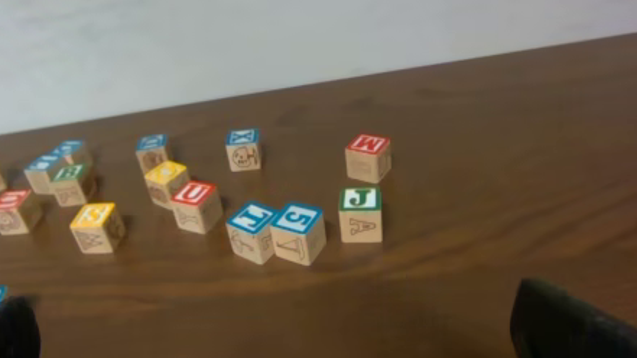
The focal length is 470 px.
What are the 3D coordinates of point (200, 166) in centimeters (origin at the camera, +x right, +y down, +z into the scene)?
(-12.2, -1.3, 47.2)

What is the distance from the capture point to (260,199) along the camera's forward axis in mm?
415

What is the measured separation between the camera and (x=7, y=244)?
39.5 cm

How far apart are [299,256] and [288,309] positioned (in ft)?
0.139

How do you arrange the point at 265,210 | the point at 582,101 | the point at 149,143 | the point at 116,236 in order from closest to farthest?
the point at 265,210 < the point at 116,236 < the point at 149,143 < the point at 582,101

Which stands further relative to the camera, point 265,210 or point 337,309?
point 265,210

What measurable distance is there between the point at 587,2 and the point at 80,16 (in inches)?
24.96

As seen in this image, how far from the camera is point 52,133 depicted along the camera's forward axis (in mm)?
581

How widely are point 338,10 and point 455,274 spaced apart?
375 millimetres

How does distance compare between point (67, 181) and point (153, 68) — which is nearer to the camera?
point (67, 181)

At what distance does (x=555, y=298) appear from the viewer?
0.292 feet

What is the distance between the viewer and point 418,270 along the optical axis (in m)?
0.332

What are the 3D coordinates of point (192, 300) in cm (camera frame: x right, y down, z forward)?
(-8.9, 8.6, 32.5)

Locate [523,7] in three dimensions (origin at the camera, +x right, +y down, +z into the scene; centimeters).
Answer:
(25.6, -21.6, 61.3)

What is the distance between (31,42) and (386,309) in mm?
528

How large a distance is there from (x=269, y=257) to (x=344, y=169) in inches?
5.12

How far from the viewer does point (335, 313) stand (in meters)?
0.307

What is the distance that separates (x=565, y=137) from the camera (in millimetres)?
455

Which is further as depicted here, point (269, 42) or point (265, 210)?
point (269, 42)

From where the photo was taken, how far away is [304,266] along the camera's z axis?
0.344m

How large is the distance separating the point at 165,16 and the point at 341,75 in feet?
0.778

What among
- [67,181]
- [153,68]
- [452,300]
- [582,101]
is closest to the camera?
[452,300]

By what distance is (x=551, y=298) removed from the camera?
0.294ft
